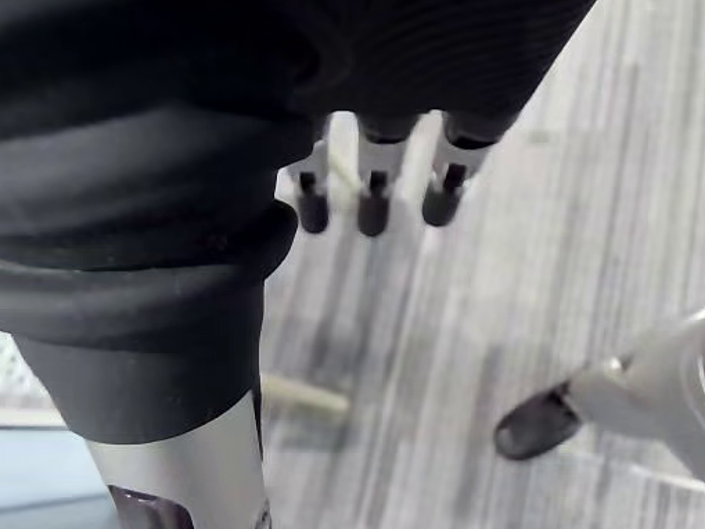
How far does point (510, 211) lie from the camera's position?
65.0cm

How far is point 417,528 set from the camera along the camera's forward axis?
22.89 inches

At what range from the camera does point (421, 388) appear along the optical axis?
24.83 inches

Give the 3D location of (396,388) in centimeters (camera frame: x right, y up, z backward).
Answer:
(6.9, -19.3, -64.6)

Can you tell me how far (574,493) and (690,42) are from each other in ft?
2.221

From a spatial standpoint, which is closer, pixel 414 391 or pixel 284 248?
pixel 284 248

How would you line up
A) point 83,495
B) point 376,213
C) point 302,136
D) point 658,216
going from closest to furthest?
point 302,136 < point 376,213 < point 658,216 < point 83,495

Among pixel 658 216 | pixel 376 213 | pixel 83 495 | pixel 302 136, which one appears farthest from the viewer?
pixel 83 495

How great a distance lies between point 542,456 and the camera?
0.544m

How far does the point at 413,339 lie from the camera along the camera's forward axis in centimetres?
65.6

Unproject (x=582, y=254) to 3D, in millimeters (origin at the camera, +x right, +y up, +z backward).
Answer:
(333, 15, -592)

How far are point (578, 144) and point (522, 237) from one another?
0.556 ft

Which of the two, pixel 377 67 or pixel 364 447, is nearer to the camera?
pixel 377 67

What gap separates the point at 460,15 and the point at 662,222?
64.7 centimetres

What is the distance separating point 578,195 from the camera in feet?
2.019

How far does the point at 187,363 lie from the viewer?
63 mm

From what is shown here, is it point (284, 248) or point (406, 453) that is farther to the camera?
point (406, 453)

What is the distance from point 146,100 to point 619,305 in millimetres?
644

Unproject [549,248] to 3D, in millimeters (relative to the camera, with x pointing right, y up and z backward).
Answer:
(293, 24, -612)

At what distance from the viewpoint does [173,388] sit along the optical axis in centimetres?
6.4

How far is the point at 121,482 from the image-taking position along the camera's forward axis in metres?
0.072

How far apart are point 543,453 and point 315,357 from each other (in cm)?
37.5

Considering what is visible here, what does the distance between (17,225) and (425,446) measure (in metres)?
0.638
